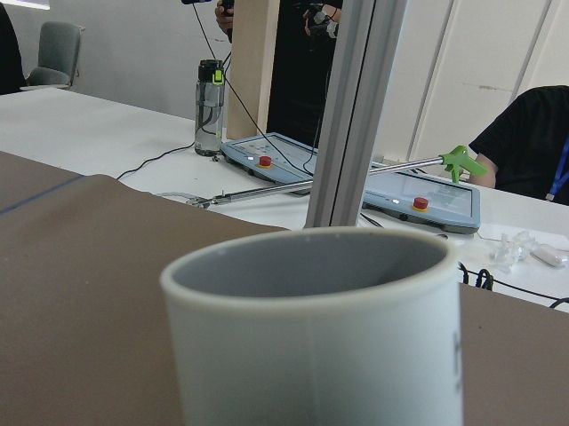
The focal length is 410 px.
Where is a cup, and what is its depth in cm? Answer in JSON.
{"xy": [311, 329], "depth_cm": 10.9}
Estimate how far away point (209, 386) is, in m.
0.120
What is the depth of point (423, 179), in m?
1.025
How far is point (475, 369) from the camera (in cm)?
38.8
